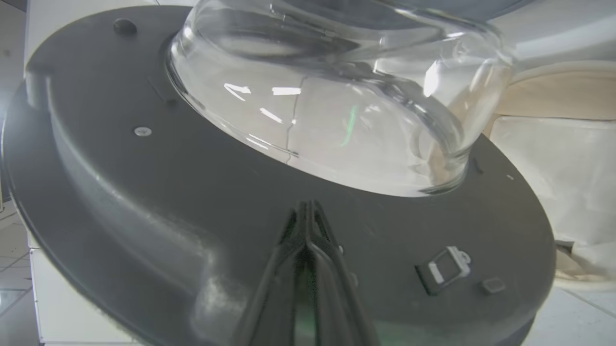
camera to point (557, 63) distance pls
10.4 in
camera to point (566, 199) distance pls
13.8 in
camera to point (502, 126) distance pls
16.4 in
